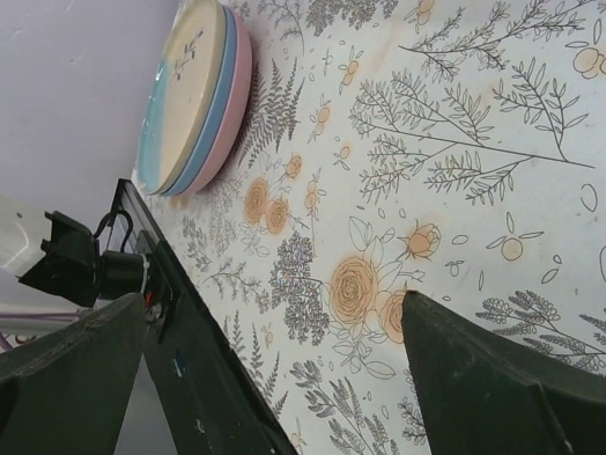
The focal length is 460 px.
<question>checking depth order, the point at (281, 268) or the point at (227, 123) nearer the camera?</question>
<answer>the point at (281, 268)</answer>
<question>For this image, determine the depth of the point at (298, 188). In centimetres, please.</question>
<answer>33.0 cm</answer>
<question>Tell me the distance from the viewpoint to the point at (132, 445). In centimetres, please.</question>
<answer>53.0 cm</answer>
<question>I want to know how far the point at (221, 307) is from the camera. In centimetres, please.</question>
<answer>39.8 cm</answer>
<question>Now find how far the point at (523, 325) is from the point at (227, 123). In centimetres, please.</question>
<answer>29.7 cm</answer>
<question>Guess how far the point at (523, 325) is from the lens. In centimetres, please.</question>
<answer>18.0 cm</answer>
